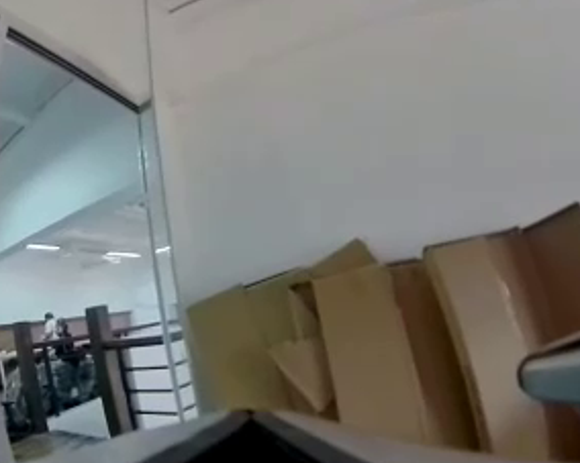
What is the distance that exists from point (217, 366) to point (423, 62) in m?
1.784

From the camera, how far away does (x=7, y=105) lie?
2038 millimetres

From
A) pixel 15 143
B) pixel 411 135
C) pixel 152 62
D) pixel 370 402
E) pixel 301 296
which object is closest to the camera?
pixel 370 402

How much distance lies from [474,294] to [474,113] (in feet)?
2.947

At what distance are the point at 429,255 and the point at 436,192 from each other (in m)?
0.439

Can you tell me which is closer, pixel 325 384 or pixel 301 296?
pixel 325 384

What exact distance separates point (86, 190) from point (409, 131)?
224.6cm

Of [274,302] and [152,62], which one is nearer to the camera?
[274,302]

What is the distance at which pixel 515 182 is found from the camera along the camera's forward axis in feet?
4.231

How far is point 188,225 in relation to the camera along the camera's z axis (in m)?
1.606

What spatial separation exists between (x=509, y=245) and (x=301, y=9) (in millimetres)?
1753

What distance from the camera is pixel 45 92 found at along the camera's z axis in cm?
219.1

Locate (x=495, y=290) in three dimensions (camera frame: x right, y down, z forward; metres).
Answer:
(0.752, 0.200, 1.035)

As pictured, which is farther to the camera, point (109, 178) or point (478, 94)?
point (109, 178)

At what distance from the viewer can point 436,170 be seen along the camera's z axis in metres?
1.377

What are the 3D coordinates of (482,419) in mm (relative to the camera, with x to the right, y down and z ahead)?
(646, 582, 833)

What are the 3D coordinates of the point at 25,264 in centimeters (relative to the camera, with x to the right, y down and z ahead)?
(-323.4, 35.2, 291.7)

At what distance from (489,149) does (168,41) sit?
2.123 m

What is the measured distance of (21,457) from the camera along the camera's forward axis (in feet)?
4.835

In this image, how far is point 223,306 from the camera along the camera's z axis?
4.211ft

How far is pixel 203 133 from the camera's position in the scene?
1.712 meters

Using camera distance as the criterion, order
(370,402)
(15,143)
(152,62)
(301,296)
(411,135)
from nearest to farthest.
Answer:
1. (370,402)
2. (301,296)
3. (411,135)
4. (152,62)
5. (15,143)

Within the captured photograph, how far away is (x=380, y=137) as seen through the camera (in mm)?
1461
